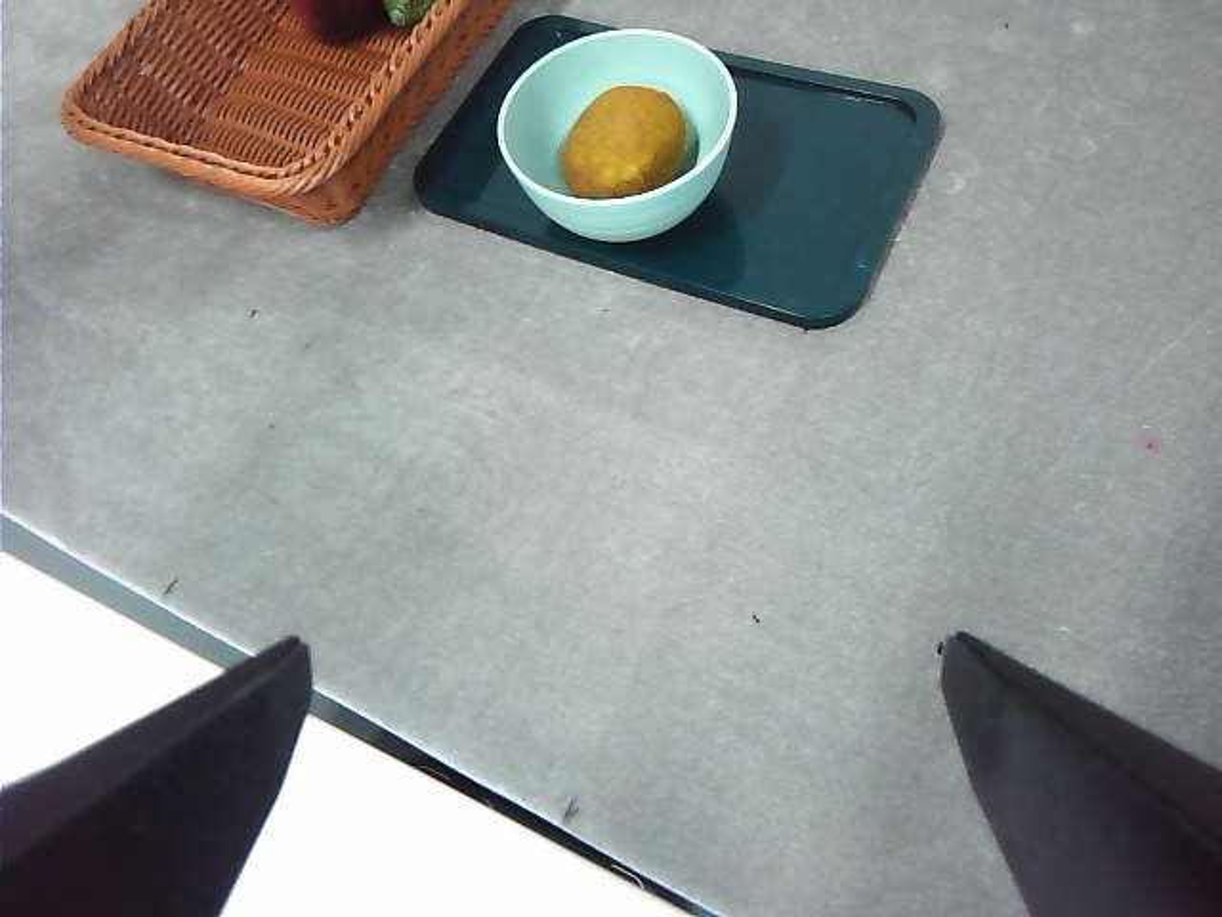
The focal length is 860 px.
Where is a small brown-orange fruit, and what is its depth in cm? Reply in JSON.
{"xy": [627, 142], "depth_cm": 43.4}
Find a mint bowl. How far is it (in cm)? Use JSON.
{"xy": [531, 170], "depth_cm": 44.3}
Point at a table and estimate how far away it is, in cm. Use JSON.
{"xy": [575, 518], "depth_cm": 39.6}
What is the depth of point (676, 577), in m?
0.378
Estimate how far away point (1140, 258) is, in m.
0.419
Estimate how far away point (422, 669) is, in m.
0.373
